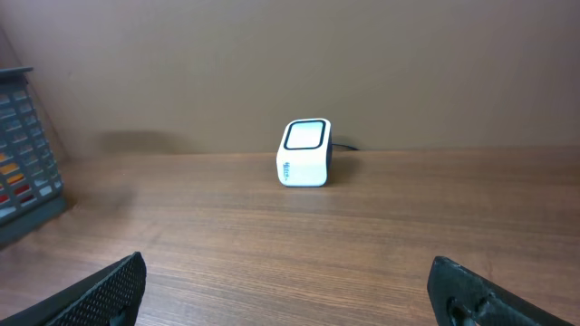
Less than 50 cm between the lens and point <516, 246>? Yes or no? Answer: yes
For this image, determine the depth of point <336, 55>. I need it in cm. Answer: Looks like 55.9 cm.
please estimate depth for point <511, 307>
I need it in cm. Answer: I'd estimate 6.2 cm.
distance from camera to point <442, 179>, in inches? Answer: It's roughly 18.5 in from the lens.
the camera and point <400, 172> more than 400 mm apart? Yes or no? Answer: yes
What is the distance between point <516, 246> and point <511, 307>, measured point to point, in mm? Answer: approx 340 mm
